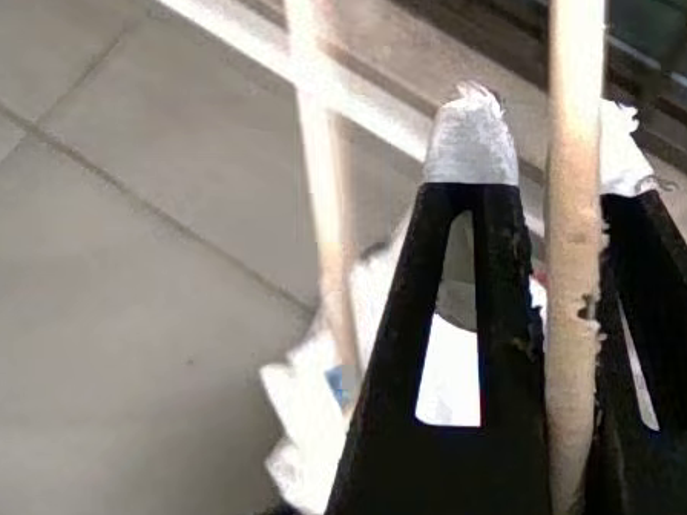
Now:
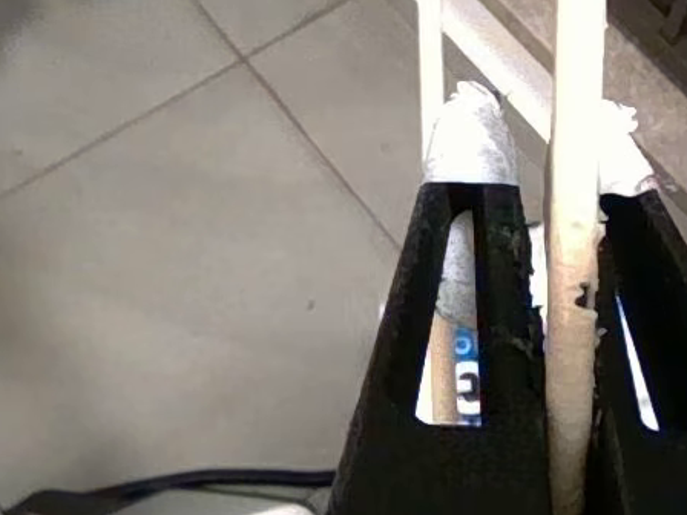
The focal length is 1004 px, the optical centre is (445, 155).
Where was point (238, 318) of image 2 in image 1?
[118, 397]
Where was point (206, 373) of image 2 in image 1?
[105, 462]
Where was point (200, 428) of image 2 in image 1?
out of view
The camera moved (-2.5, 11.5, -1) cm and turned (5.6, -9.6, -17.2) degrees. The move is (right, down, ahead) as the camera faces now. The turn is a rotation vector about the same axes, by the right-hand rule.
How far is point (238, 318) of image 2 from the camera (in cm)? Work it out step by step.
In image 1: (118, 397)
Lens distortion: small
Without the rotation = (118, 397) rotated by (-5.6, 9.6, 17.2) degrees = (219, 407)
Disparity in y = 407 - 318 = 89 px
Pixels from centre = 407 - 155 = 252 px
Depth = (focal length * move down - pixels from centre * move ahead) / disparity = (1004 * 11.5 - 252 * (-1)) / 89 = (11546 - (-252)) / 89 = 11798 / 89 = 132.6 cm
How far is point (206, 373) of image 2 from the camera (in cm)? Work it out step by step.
In image 1: (105, 462)
Lens distortion: small
Without the rotation = (105, 462) rotated by (-5.6, 9.6, 17.2) degrees = (187, 464)
Disparity in y = 464 - 373 = 91 px
Pixels from centre = 464 - 155 = 309 px
Depth = (focal length * move down - pixels from centre * move ahead) / disparity = (1004 * 11.5 - 309 * (-1)) / 91 = (11546 - (-309)) / 91 = 11855 / 91 = 130.3 cm
